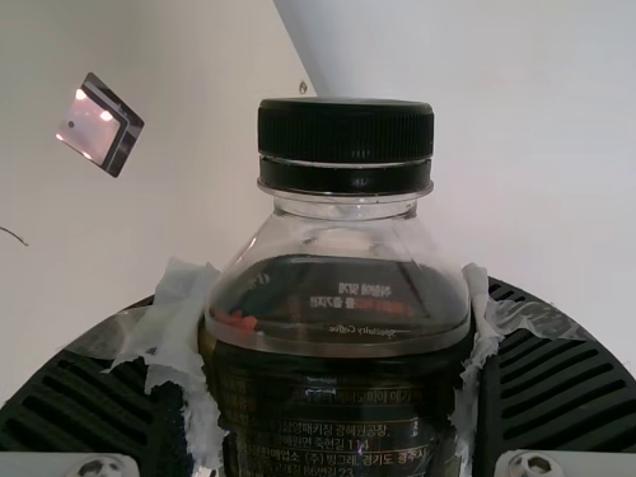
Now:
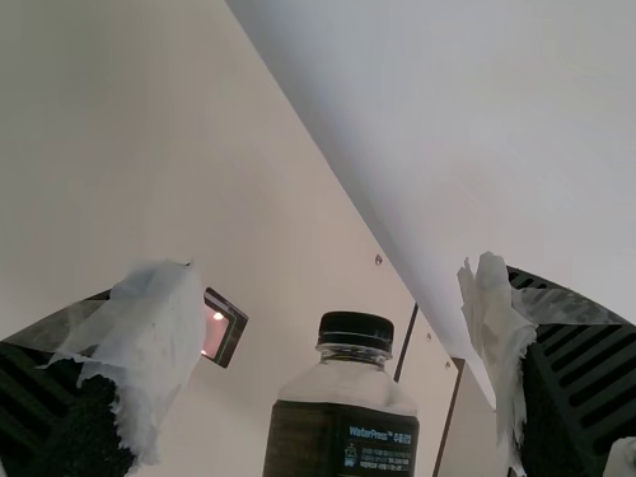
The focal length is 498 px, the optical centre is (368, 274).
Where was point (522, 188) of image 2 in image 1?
[467, 9]
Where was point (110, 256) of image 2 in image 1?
out of view
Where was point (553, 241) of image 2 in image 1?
[489, 79]
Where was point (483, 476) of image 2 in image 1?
hidden
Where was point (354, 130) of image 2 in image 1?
out of view
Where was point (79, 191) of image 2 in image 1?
out of view
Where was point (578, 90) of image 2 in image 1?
out of view
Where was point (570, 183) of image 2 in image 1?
[519, 9]
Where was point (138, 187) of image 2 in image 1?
out of view
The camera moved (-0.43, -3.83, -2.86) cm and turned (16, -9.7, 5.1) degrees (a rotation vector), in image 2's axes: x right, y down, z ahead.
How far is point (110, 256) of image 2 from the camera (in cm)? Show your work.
Match in image 1: out of view, so can't triangulate
Depth ≈ 33.7 cm
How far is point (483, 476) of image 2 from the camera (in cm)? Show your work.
Match in image 1: hidden, so can't triangulate
Depth ≈ 139.1 cm
